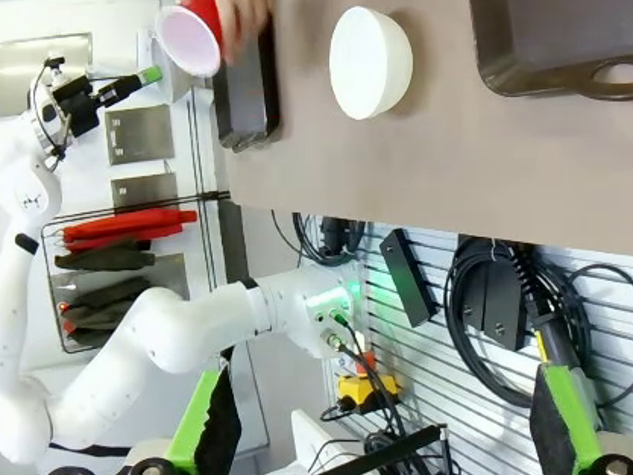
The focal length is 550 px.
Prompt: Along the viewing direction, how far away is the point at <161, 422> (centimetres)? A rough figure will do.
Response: 439

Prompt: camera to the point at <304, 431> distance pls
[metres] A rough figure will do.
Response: 1.30

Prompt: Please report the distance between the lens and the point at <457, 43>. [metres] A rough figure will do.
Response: 0.46

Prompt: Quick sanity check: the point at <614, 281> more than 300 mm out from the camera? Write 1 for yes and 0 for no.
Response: 1

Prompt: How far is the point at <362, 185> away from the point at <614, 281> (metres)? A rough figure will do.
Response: 0.31

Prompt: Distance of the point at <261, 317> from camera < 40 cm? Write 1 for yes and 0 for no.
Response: 0

